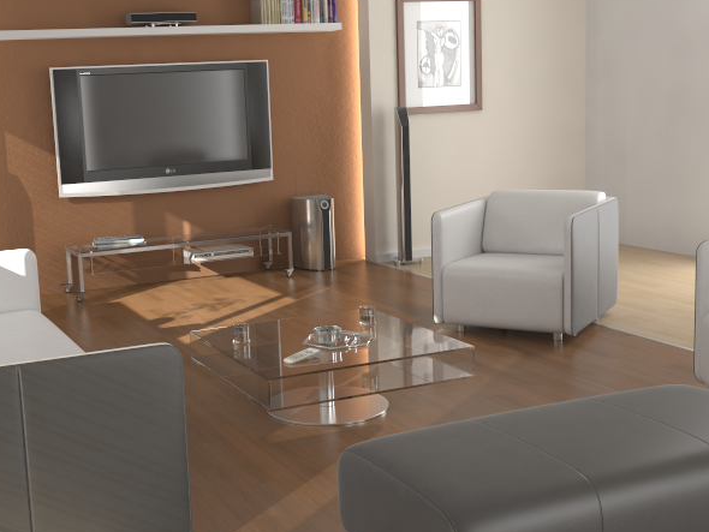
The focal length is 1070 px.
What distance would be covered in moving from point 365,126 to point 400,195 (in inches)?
23.6

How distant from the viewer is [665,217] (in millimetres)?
8235

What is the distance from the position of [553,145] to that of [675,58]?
1224 millimetres

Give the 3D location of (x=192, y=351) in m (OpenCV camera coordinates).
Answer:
(-0.72, 0.38, 4.70)

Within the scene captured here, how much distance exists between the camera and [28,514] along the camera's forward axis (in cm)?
286

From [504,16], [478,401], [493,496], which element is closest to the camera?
[493,496]

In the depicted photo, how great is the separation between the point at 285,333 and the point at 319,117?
12.2 ft

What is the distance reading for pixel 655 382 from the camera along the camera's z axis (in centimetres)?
483

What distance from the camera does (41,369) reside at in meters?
2.82

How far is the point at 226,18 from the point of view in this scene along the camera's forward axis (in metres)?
7.63

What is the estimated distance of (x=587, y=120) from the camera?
889 centimetres

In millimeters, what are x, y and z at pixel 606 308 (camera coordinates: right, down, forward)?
(1377, 231, 6012)

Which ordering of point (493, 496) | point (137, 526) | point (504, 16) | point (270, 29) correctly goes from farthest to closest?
point (504, 16)
point (270, 29)
point (137, 526)
point (493, 496)

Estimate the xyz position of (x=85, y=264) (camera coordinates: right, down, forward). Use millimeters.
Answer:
(-1895, -8, 7398)

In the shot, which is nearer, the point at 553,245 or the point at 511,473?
the point at 511,473

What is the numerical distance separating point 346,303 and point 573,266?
5.66 feet

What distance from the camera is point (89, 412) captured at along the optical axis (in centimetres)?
289

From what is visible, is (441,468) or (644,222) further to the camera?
(644,222)

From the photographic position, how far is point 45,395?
111 inches

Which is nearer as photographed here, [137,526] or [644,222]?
[137,526]

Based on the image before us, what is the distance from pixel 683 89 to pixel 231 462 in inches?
209

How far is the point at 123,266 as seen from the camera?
728 centimetres

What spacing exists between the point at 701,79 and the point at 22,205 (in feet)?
15.9
